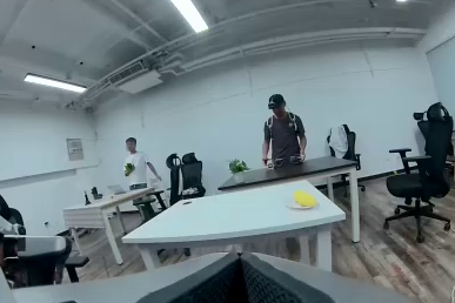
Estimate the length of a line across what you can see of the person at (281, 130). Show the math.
Real size ≈ 52.2 cm
Edges: (263, 130), (304, 132)
Size in pixels = √((304 - 263)² + (132 - 130)²) = 41 px
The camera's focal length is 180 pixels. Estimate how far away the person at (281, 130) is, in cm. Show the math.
Distance = focal length · real size / size in pixels = 180 · 52.2 / 41 = 229.2 cm
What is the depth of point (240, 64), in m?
3.483
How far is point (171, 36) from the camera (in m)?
3.098
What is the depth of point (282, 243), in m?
1.769
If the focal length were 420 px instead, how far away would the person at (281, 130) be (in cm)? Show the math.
Distance = focal length · real size / size in pixels = 420 · 52.2 / 41 = 534.7 cm
